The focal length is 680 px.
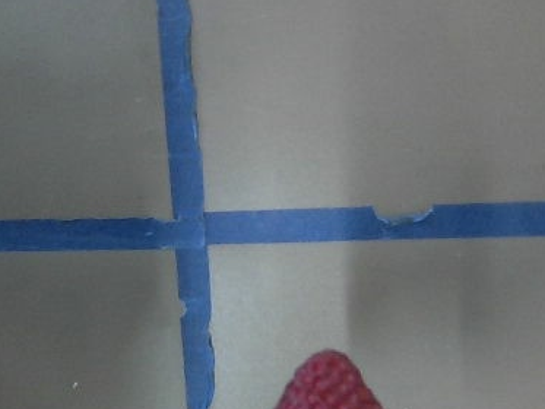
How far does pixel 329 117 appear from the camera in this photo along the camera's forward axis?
0.623 ft

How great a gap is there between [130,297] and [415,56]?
0.354 ft

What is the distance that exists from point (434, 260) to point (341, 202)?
1.24 inches

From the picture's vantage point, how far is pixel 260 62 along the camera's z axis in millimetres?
190

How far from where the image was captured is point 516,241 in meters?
0.189

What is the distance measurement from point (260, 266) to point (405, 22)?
0.078m

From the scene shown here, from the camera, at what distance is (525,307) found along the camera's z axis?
0.191m

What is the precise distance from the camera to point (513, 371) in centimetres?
19.5

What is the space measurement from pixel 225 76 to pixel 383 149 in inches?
1.90

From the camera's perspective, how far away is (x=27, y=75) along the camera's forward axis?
198mm

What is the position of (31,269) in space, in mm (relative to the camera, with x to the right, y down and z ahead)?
(-74, 20, 207)

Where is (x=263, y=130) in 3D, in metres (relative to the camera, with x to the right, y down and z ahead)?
(-0.002, -0.021, 0.192)

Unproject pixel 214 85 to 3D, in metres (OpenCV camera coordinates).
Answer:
(-0.016, -0.033, 0.192)

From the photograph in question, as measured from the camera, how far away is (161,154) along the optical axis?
0.197 metres

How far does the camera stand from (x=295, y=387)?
0.154m

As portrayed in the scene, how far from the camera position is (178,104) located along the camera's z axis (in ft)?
0.636

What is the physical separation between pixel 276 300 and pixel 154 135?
0.196 feet

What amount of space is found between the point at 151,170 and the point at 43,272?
4.7cm
